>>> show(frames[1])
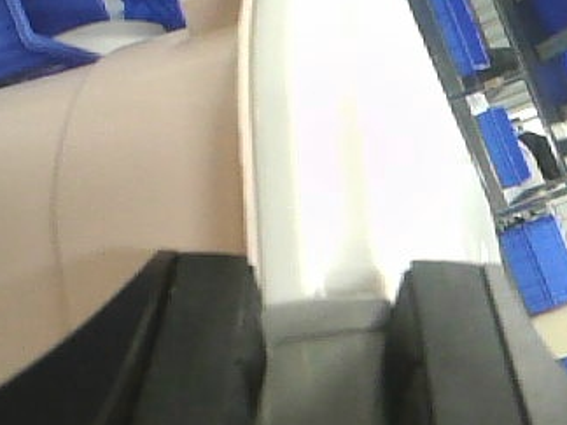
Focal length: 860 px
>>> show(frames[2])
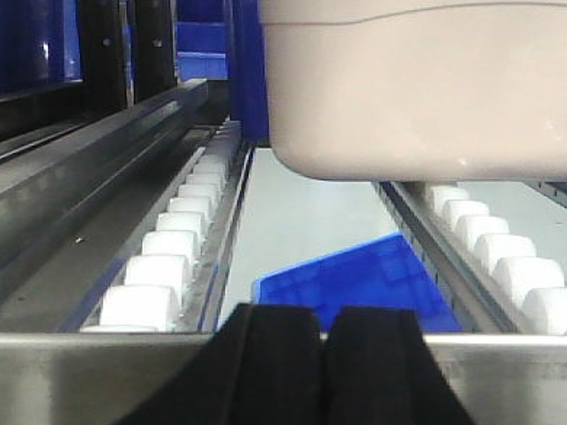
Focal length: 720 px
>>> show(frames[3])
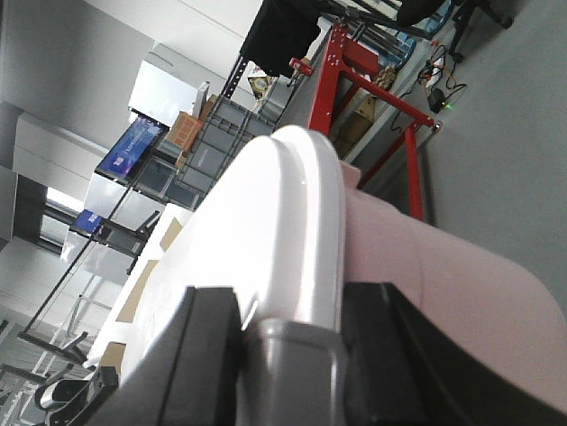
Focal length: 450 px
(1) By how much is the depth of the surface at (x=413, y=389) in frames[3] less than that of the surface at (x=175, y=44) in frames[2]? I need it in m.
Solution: 1.207 meters
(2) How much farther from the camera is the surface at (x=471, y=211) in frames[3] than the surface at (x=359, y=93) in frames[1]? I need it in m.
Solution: 1.635 meters
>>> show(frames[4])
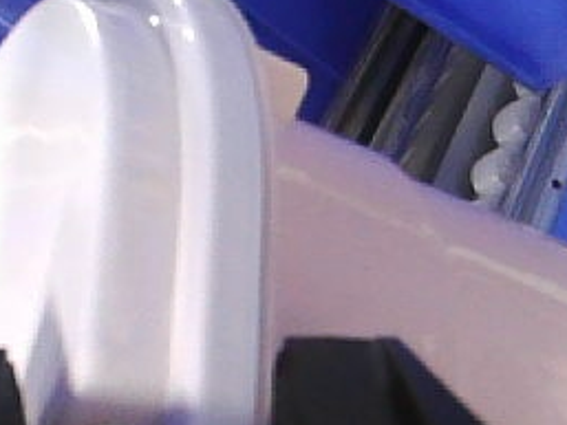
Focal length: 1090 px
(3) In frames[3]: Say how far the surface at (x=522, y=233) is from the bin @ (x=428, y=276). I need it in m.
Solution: 1.498 meters
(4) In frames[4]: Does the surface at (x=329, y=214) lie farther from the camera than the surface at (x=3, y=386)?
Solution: yes
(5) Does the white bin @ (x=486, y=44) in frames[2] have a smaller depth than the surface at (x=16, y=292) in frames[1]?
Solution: no
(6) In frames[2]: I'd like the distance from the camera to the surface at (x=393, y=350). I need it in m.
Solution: 0.097 meters
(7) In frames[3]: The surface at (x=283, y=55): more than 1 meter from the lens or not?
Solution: yes
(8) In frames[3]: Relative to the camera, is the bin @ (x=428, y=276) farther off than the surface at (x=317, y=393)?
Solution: yes
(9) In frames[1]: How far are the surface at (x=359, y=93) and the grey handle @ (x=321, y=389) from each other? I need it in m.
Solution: 0.052 meters
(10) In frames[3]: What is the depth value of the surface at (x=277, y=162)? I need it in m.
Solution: 0.150 meters
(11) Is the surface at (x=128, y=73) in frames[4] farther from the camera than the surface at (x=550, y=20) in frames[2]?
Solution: no
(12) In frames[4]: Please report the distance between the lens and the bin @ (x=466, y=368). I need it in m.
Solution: 0.147 meters
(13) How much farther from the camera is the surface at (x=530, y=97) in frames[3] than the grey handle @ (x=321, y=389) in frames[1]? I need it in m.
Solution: 1.658 meters
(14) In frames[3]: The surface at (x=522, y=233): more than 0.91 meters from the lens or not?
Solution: yes
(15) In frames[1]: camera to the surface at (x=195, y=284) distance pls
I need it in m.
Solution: 0.108 meters
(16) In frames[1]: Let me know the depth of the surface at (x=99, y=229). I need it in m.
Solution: 0.141 meters
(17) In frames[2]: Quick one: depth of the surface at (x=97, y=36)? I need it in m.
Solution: 0.969 meters
